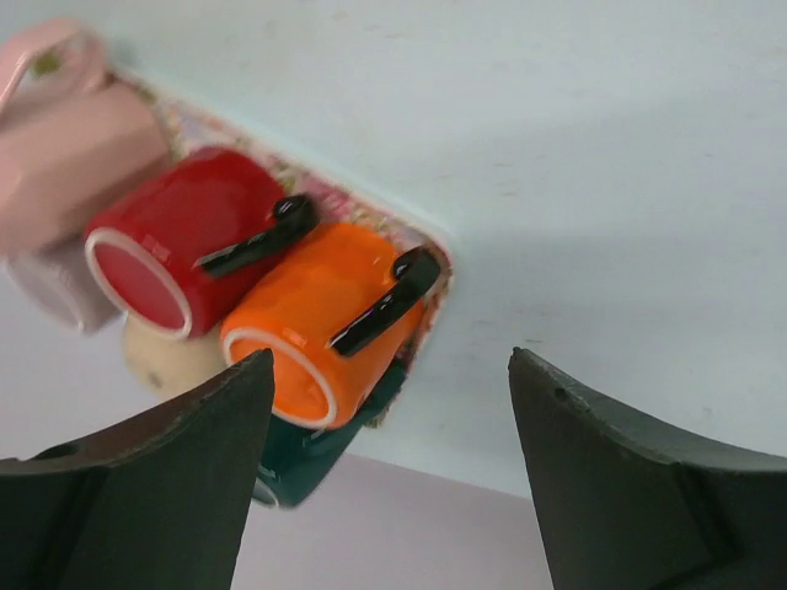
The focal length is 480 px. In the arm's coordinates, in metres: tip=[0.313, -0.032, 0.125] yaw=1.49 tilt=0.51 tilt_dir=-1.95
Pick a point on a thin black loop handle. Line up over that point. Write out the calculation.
Thin black loop handle: pixel (375, 307)
Going straight down, the gripper lands at: (506, 194)
Gap right in the image ≈ -0.037 m
Gap up in the image ≈ -0.038 m
Image right, in the arm's axes = (cos(yaw), sin(yaw)) = (cos(1.49), sin(1.49)) = (0.081, 0.997)
Image up, in the arm's axes = (-sin(yaw), cos(yaw)) = (-0.997, 0.081)
Move = gap right × image right + gap up × image up = -0.037 × (0.081, 0.997) + (-0.038) × (-0.997, 0.081) = (0.035, -0.040) m
Goal = tip + move = (0.313, -0.032) + (0.035, -0.040) = (0.348, -0.072) m
Length of the move = √(0.035² + (-0.040)²) = 0.053 m
Already lined up (within 0.02 m)? 0.053 ≥ 0.02, so no
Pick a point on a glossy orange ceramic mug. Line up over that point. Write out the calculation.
Glossy orange ceramic mug: pixel (295, 326)
Going straight down, the gripper lands at: (506, 194)
Gap right in the image ≈ -0.068 m
Gap up in the image ≈ -0.045 m
Image right, in the arm's axes = (cos(yaw), sin(yaw)) = (cos(1.49), sin(1.49)) = (0.081, 0.997)
Image up, in the arm's axes = (-sin(yaw), cos(yaw)) = (-0.997, 0.081)
Move = gap right × image right + gap up × image up = -0.068 × (0.081, 0.997) + (-0.045) × (-0.997, 0.081) = (0.039, -0.071) m
Goal = tip + move = (0.313, -0.032) + (0.039, -0.071) = (0.352, -0.103) m
Length of the move = √(0.039² + (-0.071)²) = 0.081 m
Already lined up (within 0.02 m)? 0.081 ≥ 0.02, so no
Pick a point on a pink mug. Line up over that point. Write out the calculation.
Pink mug: pixel (74, 148)
Going straight down, the gripper lands at: (506, 194)
Gap right in the image ≈ -0.231 m
Gap up in the image ≈ -0.001 m
Image right, in the arm's axes = (cos(yaw), sin(yaw)) = (cos(1.49), sin(1.49)) = (0.081, 0.997)
Image up, in the arm's axes = (-sin(yaw), cos(yaw)) = (-0.997, 0.081)
Move = gap right × image right + gap up × image up = -0.231 × (0.081, 0.997) + (-0.001) × (-0.997, 0.081) = (-0.018, -0.230) m
Goal = tip + move = (0.313, -0.032) + (-0.018, -0.230) = (0.295, -0.262) m
Length of the move = √((-0.018)² + (-0.230)²) = 0.231 m
Already lined up (within 0.02 m)? 0.231 ≥ 0.02, so no
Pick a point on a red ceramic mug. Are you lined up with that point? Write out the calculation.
Red ceramic mug: pixel (185, 228)
Going straight down, the gripper lands at: (506, 194)
Gap right in the image ≈ -0.139 m
Gap up in the image ≈ -0.018 m
Image right, in the arm's axes = (cos(yaw), sin(yaw)) = (cos(1.49), sin(1.49)) = (0.081, 0.997)
Image up, in the arm's axes = (-sin(yaw), cos(yaw)) = (-0.997, 0.081)
Move = gap right × image right + gap up × image up = -0.139 × (0.081, 0.997) + (-0.018) × (-0.997, 0.081) = (0.007, -0.140) m
Goal = tip + move = (0.313, -0.032) + (0.007, -0.140) = (0.320, -0.172) m
Length of the move = √(0.007² + (-0.140)²) = 0.140 m
Lined up (within 0.02 m)? 0.140 ≥ 0.02, so no
